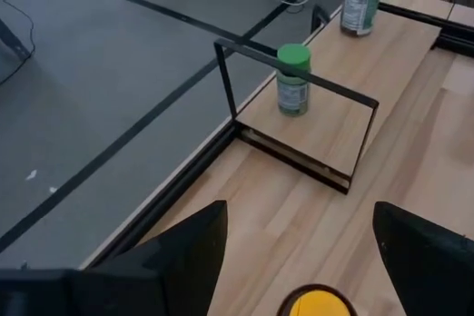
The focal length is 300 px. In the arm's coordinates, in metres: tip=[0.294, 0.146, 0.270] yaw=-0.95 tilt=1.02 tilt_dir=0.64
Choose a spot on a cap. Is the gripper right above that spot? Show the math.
Cap: pixel (319, 307)
Where the gripper would land: (302, 308)
Offset right in the picture ≈ 0.014 m
Offset up in the picture ≈ 0.000 m
Picture right, in the arm's axes = (cos(yaw), sin(yaw)) = (cos(-0.95), sin(-0.95)) = (0.582, -0.813)
Picture up, in the arm's axes = (-sin(yaw), cos(yaw)) = (0.813, 0.582)
Move = offset right × picture right + offset up × picture up = 0.014 × (0.582, -0.813) + 0.000 × (0.813, 0.582) = (0.008, -0.011) m
Target = tip + move = (0.294, 0.146) + (0.008, -0.011) = (0.302, 0.135) m
Length of the move = √(0.008² + (-0.011)²) = 0.014 m
Lined up (within 0.02 m)? 0.014 < 0.02, so yes
